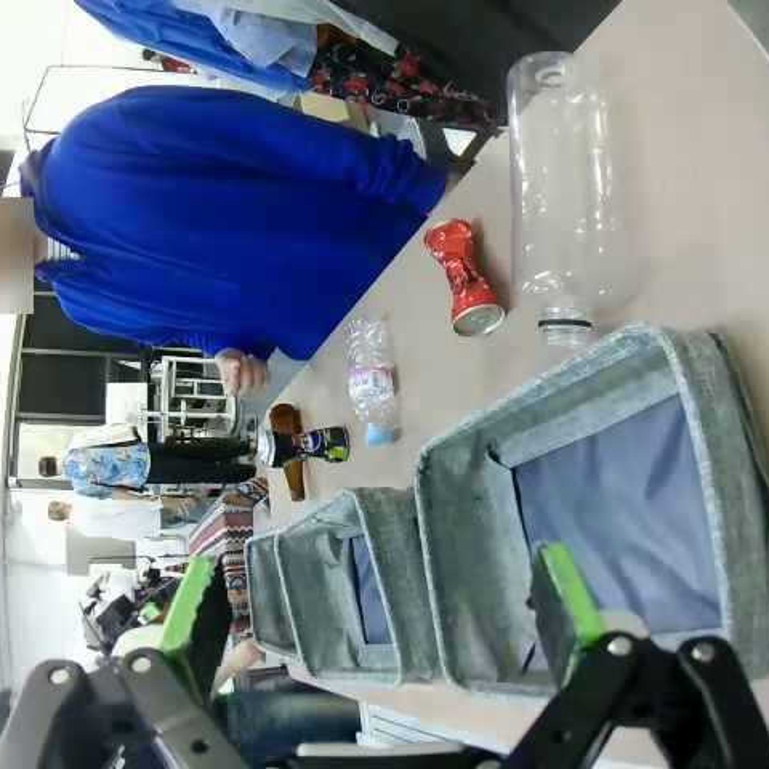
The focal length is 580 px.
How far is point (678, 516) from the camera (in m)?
0.35
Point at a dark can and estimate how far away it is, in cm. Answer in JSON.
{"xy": [327, 444], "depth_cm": 86.3}
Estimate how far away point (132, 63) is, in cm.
386.5
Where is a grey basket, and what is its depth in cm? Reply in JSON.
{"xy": [499, 465], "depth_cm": 51.9}
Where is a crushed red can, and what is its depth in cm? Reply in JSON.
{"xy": [476, 313], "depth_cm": 53.0}
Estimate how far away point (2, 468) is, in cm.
486.4
